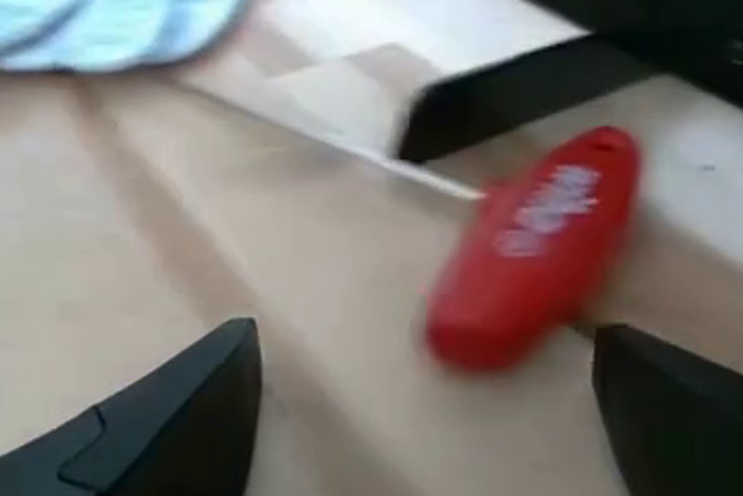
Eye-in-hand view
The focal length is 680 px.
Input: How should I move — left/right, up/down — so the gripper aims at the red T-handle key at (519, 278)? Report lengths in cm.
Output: right 1.7 cm, up 0.5 cm
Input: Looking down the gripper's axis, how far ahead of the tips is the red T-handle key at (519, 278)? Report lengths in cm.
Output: 1.8 cm
